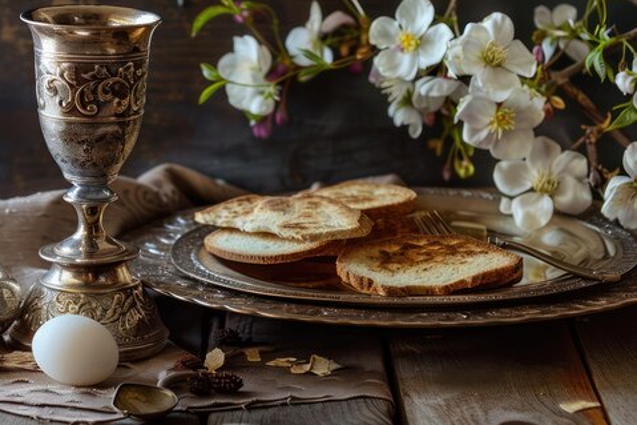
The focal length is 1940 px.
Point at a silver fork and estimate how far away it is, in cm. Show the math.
Position in the image: (496, 240)
Edge pixels: (414, 216), (616, 280)
Span in pixels = √((616 - 414)² + (280 - 216)²) = 212 px
Real span ≈ 14.6 cm
Depth = focal length · real span / span in pixels = 1940 · 14.6 / 212 = 133.6 cm
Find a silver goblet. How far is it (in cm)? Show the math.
Position in the image: (91, 163)
Edge pixels: (88, 5), (123, 360)
Span in pixels = √((123 - 88)² + (360 - 5)²) = 357 px
Real span ≈ 21.8 cm
Depth = focal length · real span / span in pixels = 1940 · 21.8 / 357 = 118.5 cm
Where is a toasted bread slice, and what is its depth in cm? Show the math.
Position in the image: (426, 265)
Edge pixels: (337, 267), (521, 264)
Span in pixels = √((521 - 337)² + (267 - 264)²) = 184 px
Real span ≈ 11.7 cm
Depth = focal length · real span / span in pixels = 1940 · 11.7 / 184 = 123.4 cm
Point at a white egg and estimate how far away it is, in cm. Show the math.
Position in the image: (76, 351)
Edge pixels: (33, 339), (119, 361)
Span in pixels = √((119 - 33)² + (361 - 339)²) = 89 px
Real span ≈ 5.1 cm
Depth = focal length · real span / span in pixels = 1940 · 5.1 / 89 = 111.2 cm
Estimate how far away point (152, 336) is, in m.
1.202
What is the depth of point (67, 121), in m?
1.173
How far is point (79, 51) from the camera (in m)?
1.158
